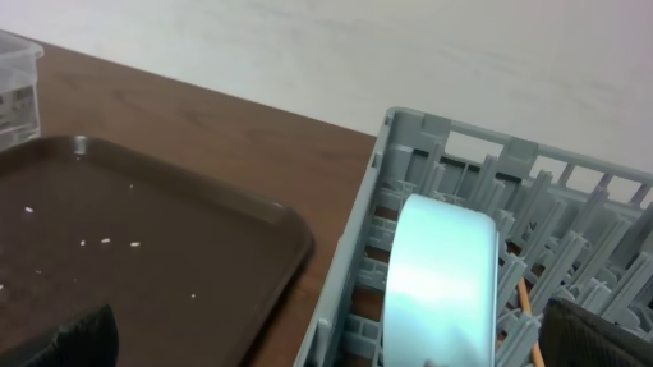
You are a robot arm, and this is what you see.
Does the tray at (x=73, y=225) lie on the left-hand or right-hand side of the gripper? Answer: left
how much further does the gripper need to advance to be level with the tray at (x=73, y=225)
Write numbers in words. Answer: two hundred twenty-one millimetres
